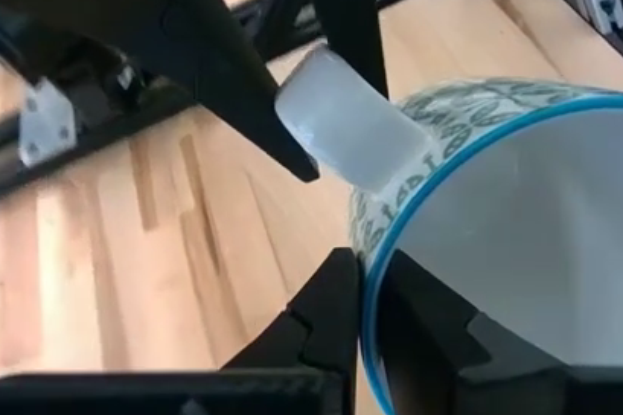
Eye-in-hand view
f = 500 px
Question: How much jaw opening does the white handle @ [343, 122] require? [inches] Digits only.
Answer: 0.7

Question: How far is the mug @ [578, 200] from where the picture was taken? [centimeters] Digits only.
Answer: 13.4

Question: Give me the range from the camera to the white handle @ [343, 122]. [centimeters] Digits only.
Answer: 10.1

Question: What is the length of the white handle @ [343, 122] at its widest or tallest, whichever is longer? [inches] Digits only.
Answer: 1.2

